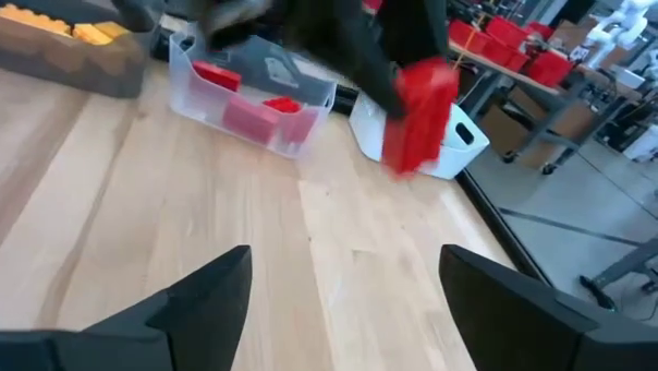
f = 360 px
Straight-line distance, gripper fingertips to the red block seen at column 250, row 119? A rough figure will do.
32 centimeters

